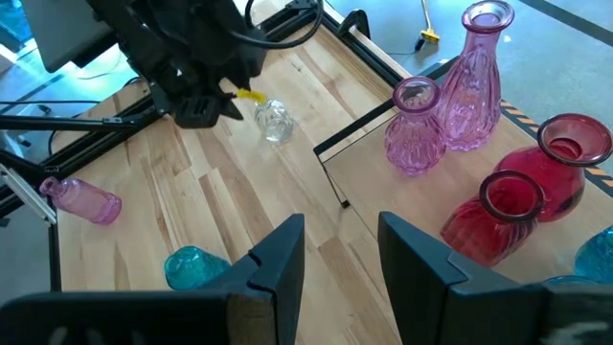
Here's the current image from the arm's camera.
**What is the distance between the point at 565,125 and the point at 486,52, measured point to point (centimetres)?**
around 7.8 cm

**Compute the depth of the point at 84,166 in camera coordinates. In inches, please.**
around 28.1 in

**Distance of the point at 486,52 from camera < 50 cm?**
yes

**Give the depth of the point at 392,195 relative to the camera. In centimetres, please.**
around 33.6 cm

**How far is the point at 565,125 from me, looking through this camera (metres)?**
around 0.221 m

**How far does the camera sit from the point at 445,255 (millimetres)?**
around 72 mm

